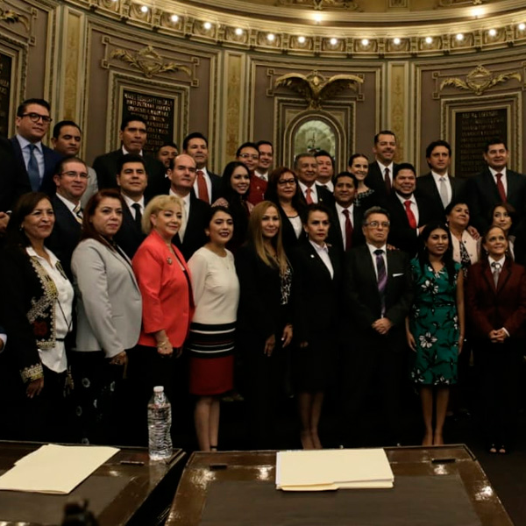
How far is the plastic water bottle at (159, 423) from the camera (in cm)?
174.9
